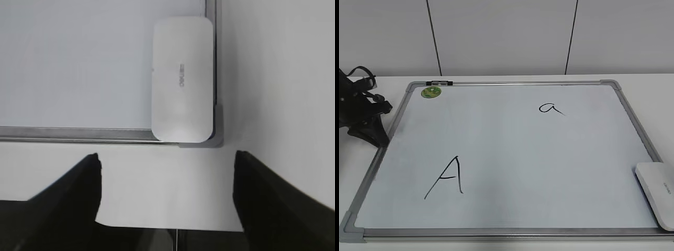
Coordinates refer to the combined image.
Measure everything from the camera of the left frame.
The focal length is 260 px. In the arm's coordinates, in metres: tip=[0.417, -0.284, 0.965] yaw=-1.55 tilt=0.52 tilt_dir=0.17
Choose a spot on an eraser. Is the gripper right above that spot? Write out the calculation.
Eraser: pixel (183, 78)
Going straight down, the gripper lands at: (176, 151)
Gap right in the picture ≈ 0.008 m
Gap up in the picture ≈ 0.082 m
Picture right, in the arm's axes = (cos(yaw), sin(yaw)) = (cos(-1.55), sin(-1.55)) = (0.021, -1.000)
Picture up, in the arm's axes = (-sin(yaw), cos(yaw)) = (1.000, 0.021)
Move = gap right × picture right + gap up × picture up = 0.008 × (0.021, -1.000) + 0.082 × (1.000, 0.021) = (0.082, -0.006) m
Goal = tip + move = (0.417, -0.284) + (0.082, -0.006) = (0.499, -0.290) m
Length of the move = √(0.082² + (-0.006)²) = 0.082 m
Lined up (within 0.02 m)? 0.082 ≥ 0.02, so no
